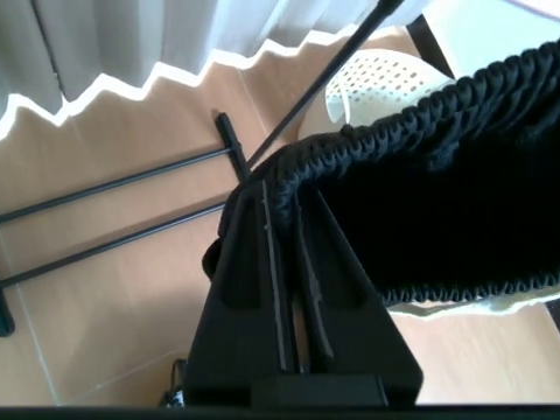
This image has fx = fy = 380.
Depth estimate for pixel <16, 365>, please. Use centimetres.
83.7 centimetres
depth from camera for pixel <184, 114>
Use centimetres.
120.6 centimetres
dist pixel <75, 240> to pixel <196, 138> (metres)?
0.475 metres
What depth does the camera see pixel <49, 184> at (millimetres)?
998 millimetres
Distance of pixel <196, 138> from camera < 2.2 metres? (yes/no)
Yes
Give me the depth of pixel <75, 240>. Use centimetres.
98.3 centimetres
